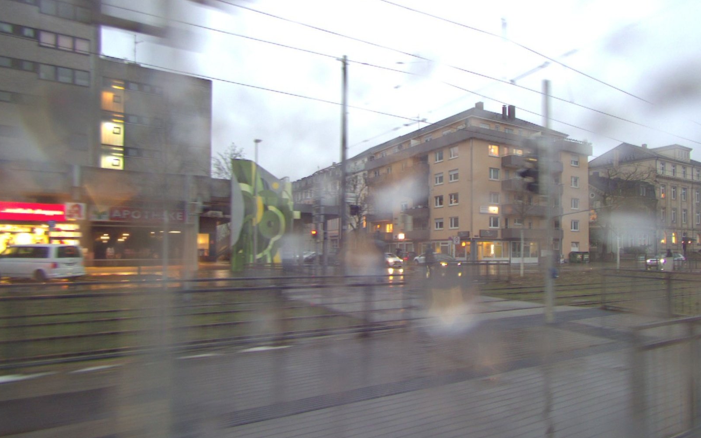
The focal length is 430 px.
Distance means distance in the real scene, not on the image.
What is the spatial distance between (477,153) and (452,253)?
11738 mm

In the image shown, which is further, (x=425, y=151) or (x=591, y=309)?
(x=425, y=151)

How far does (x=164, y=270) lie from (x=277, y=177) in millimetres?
21210

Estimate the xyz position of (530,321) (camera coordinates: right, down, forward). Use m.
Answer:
(3.39, 1.85, 7.85)

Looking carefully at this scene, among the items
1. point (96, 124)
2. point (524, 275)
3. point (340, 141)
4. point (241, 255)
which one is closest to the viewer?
point (340, 141)

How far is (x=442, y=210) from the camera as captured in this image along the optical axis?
174 feet

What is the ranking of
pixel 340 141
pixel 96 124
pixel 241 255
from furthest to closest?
1. pixel 96 124
2. pixel 241 255
3. pixel 340 141

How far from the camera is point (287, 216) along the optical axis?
3521 cm

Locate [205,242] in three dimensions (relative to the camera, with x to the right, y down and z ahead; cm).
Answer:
(-1588, 255, 4830)

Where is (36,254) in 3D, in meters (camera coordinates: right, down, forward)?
(-15.78, 1.75, 22.67)

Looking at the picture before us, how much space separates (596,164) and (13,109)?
8188 cm

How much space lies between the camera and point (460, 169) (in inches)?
1981

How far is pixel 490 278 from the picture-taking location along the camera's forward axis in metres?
18.5

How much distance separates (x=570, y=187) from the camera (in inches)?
2167

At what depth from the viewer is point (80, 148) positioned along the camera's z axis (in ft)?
131

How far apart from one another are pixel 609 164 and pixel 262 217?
219 feet

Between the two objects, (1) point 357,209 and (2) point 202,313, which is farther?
(1) point 357,209

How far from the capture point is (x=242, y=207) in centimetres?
3360

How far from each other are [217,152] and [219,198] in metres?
7.86

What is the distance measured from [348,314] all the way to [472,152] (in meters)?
38.1

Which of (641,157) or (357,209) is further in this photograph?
(641,157)

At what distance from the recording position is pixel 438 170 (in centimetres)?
5416

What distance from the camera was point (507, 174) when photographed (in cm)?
5161
